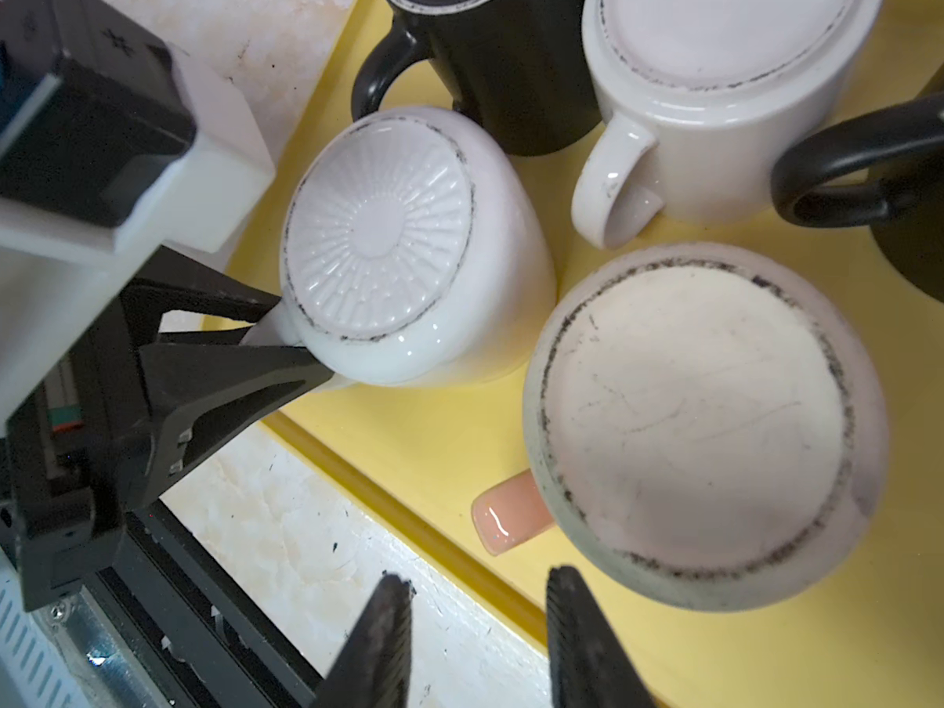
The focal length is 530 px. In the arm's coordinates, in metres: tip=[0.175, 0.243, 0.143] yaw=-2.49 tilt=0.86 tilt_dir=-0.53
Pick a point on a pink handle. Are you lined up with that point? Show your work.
Pink handle: at (512, 514)
Spot straight below the gripper: (601, 531)
Gap right in the image ≈ -0.017 m
Gap up in the image ≈ 0.009 m
Image right, in the arm's axes = (cos(yaw), sin(yaw)) = (cos(-2.49), sin(-2.49)) = (-0.795, -0.606)
Image up, in the arm's axes = (-sin(yaw), cos(yaw)) = (0.606, -0.795)
Move = gap right · image right + gap up · image up = -0.017 · (-0.795, -0.606) + 0.009 · (0.606, -0.795) = (0.019, 0.003) m
New position = tip + move = (0.175, 0.243) + (0.019, 0.003) = (0.194, 0.246) m
Length of the move = √(0.019² + 0.003²) = 0.019 m
Lined up (within 0.02 m)? 0.019 < 0.02, so yes
